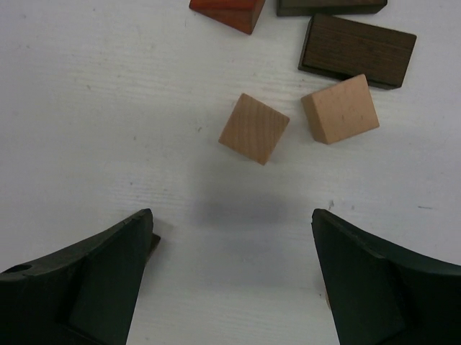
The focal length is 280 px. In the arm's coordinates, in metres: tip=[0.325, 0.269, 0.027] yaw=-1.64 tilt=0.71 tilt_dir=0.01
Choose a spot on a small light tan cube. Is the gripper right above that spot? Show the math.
Small light tan cube: pixel (340, 111)
Going straight down, the gripper lands at: (238, 193)
Error right in the image ≈ 0.056 m
Error up in the image ≈ 0.052 m
Image right, in the arm's axes = (cos(yaw), sin(yaw)) = (cos(-1.64), sin(-1.64)) = (-0.069, -0.998)
Image up, in the arm's axes = (-sin(yaw), cos(yaw)) = (0.998, -0.069)
Move = error right × image right + error up × image up = 0.056 × (-0.069, -0.998) + 0.052 × (0.998, -0.069) = (0.048, -0.059) m
New position = tip + move = (0.325, 0.269) + (0.048, -0.059) = (0.373, 0.210) m
Length of the move = √(0.048² + (-0.059)²) = 0.076 m
Lined up (within 0.02 m)? 0.076 ≥ 0.02, so no
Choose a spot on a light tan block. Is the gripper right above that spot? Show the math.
Light tan block: pixel (255, 127)
Going straight down, the gripper lands at: (238, 193)
Error right in the image ≈ 0.011 m
Error up in the image ≈ 0.043 m
Image right, in the arm's axes = (cos(yaw), sin(yaw)) = (cos(-1.64), sin(-1.64)) = (-0.069, -0.998)
Image up, in the arm's axes = (-sin(yaw), cos(yaw)) = (0.998, -0.069)
Move = error right × image right + error up × image up = 0.011 × (-0.069, -0.998) + 0.043 × (0.998, -0.069) = (0.042, -0.014) m
New position = tip + move = (0.325, 0.269) + (0.042, -0.014) = (0.367, 0.255) m
Length of the move = √(0.042² + (-0.014)²) = 0.044 m
Lined up (within 0.02 m)? 0.044 ≥ 0.02, so no
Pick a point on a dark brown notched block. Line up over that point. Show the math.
Dark brown notched block: pixel (343, 49)
Going straight down, the gripper lands at: (238, 193)
Error right in the image ≈ 0.060 m
Error up in the image ≈ 0.086 m
Image right, in the arm's axes = (cos(yaw), sin(yaw)) = (cos(-1.64), sin(-1.64)) = (-0.069, -0.998)
Image up, in the arm's axes = (-sin(yaw), cos(yaw)) = (0.998, -0.069)
Move = error right × image right + error up × image up = 0.060 × (-0.069, -0.998) + 0.086 × (0.998, -0.069) = (0.082, -0.066) m
New position = tip + move = (0.325, 0.269) + (0.082, -0.066) = (0.407, 0.203) m
Length of the move = √(0.082² + (-0.066)²) = 0.105 m
Lined up before moving (within 0.02 m)? 0.105 ≥ 0.02, so no
